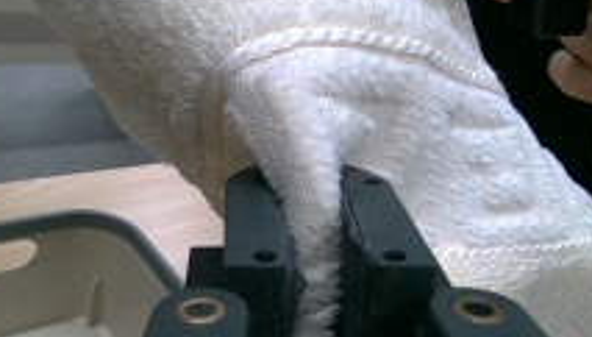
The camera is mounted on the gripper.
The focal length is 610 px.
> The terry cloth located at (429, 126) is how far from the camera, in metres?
0.125 m.
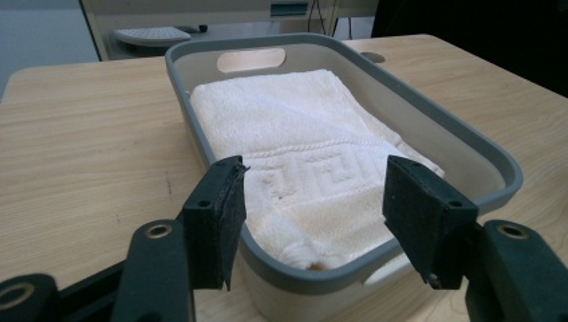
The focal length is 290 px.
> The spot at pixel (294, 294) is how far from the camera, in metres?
0.128 m.
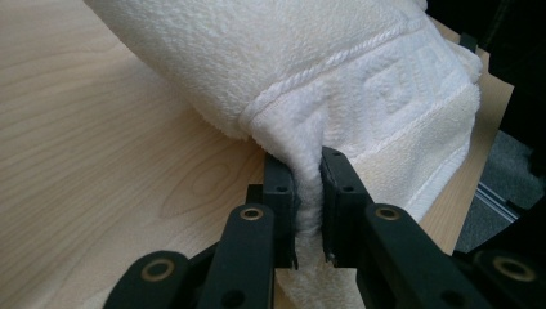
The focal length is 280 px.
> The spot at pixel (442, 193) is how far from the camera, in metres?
0.191 m.
